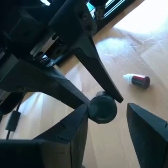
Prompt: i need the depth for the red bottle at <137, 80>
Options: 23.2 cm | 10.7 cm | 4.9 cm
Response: 23.2 cm

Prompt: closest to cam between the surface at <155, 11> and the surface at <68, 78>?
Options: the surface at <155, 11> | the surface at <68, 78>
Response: the surface at <155, 11>

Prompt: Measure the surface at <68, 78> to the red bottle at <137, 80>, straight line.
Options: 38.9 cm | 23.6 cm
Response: 23.6 cm

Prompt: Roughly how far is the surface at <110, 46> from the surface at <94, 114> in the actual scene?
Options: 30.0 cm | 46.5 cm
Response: 30.0 cm

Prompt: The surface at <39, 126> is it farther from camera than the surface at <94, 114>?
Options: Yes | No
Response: Yes

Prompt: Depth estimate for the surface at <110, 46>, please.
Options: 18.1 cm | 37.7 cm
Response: 37.7 cm

